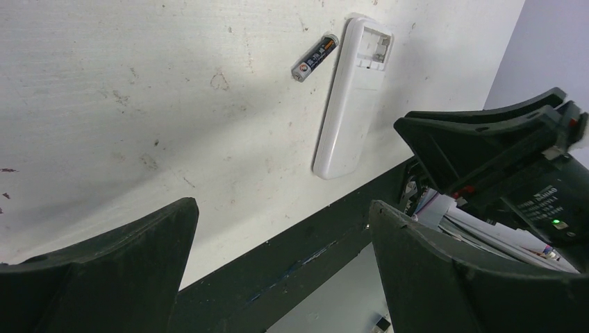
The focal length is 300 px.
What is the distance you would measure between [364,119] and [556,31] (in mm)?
569

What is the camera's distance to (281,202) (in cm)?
26.1

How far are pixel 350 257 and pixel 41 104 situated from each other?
0.39m

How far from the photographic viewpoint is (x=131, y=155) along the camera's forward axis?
0.15 metres

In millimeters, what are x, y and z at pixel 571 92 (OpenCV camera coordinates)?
(537, -150, 573)

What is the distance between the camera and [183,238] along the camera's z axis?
0.430 ft

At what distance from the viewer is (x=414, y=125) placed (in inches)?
10.81

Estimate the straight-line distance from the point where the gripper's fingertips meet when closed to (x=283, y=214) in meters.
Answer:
0.12

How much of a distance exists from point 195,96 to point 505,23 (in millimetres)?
572

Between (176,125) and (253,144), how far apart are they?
0.06 meters

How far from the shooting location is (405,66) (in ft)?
1.05

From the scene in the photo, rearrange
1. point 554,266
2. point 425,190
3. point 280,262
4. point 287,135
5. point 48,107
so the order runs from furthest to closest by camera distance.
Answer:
point 554,266 → point 425,190 → point 280,262 → point 287,135 → point 48,107

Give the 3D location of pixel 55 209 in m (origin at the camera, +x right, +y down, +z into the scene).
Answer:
(-0.110, 0.018, 0.138)

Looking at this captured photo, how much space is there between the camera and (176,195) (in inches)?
7.18

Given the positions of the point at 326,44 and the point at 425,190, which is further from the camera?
the point at 425,190

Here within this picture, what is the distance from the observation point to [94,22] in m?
0.12

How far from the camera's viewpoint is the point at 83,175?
0.461 ft

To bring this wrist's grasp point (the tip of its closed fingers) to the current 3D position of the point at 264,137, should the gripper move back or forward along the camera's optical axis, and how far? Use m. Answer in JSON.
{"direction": "forward", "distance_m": 0.065}

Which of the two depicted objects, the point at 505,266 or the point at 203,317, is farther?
the point at 203,317

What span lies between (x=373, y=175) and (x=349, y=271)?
0.17 m

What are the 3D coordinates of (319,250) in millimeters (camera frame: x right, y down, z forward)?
(31, 94, 349)

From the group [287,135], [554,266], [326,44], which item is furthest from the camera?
[554,266]

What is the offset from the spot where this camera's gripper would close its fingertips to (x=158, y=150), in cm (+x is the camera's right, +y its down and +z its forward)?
(-6.8, -2.8, 1.3)

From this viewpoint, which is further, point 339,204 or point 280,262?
point 339,204

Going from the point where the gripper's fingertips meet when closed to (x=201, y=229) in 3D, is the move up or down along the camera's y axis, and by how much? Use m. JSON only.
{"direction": "down", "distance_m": 0.024}

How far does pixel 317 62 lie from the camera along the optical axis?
21.0cm

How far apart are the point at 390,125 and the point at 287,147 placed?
167 mm
